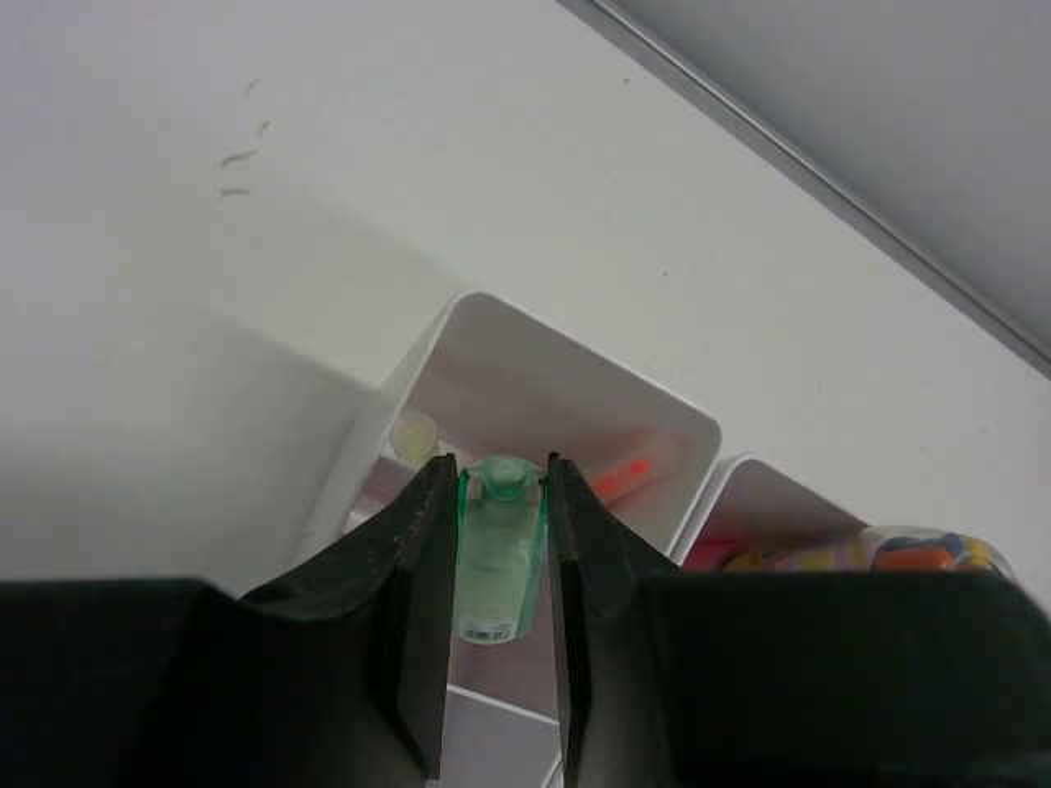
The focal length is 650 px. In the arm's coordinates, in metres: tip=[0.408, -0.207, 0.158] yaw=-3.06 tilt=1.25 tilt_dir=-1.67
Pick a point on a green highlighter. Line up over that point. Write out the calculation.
Green highlighter: at (501, 488)
Where the gripper would land: (502, 474)
Error right in the picture ~ -0.001 m
Error up in the picture ~ -0.003 m
Picture right, in the arm's axes = (cos(yaw), sin(yaw)) = (cos(-3.06), sin(-3.06)) = (-0.997, -0.082)
Picture up, in the arm's axes = (-sin(yaw), cos(yaw)) = (0.082, -0.997)
Move = error right * picture right + error up * picture up = -0.001 * (-0.997, -0.082) + (-0.003) * (0.082, -0.997) = (0.001, 0.003) m
Target = tip + move = (0.408, -0.207) + (0.001, 0.003) = (0.409, -0.204) m
Length of the move = sqrt(0.001**2 + 0.003**2) = 0.003 m
Already lined up (within 0.02 m)? 0.003 < 0.02, so yes
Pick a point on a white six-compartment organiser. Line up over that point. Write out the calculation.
White six-compartment organiser: at (504, 384)
Where the gripper would land: (502, 474)
Error right in the picture ~ 0.026 m
Error up in the picture ~ 0.042 m
Picture right, in the arm's axes = (cos(yaw), sin(yaw)) = (cos(-3.06), sin(-3.06)) = (-0.997, -0.082)
Picture up, in the arm's axes = (-sin(yaw), cos(yaw)) = (0.082, -0.997)
Move = error right * picture right + error up * picture up = 0.026 * (-0.997, -0.082) + 0.042 * (0.082, -0.997) = (-0.022, -0.044) m
Target = tip + move = (0.408, -0.207) + (-0.022, -0.044) = (0.386, -0.251) m
Length of the move = sqrt((-0.022)**2 + (-0.044)**2) = 0.049 m
Already lined up (within 0.02 m)? 0.049 >= 0.02, so no
